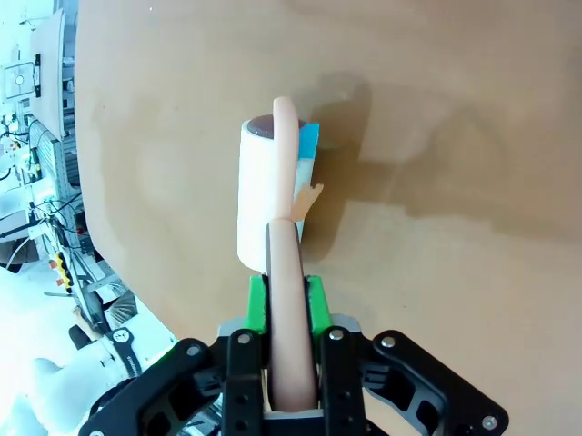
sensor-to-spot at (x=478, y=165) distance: 16.3 centimetres
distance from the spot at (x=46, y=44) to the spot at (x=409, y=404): 190.0 centimetres
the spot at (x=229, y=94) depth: 26.7 centimetres
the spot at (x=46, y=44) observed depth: 113.3 centimetres
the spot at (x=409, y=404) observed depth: 9.2 centimetres
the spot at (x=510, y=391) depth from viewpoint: 17.6 centimetres
